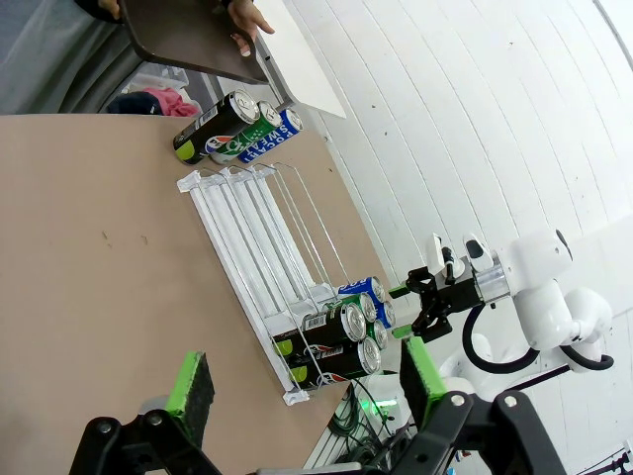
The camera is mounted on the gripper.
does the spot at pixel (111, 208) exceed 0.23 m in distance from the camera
Yes
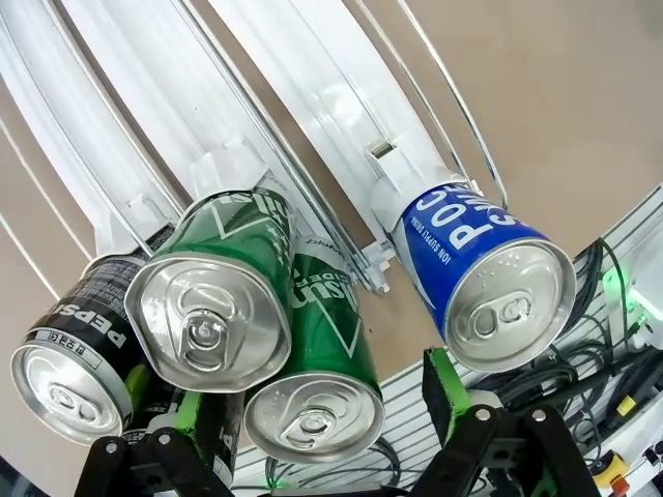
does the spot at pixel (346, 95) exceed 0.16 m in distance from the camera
Yes
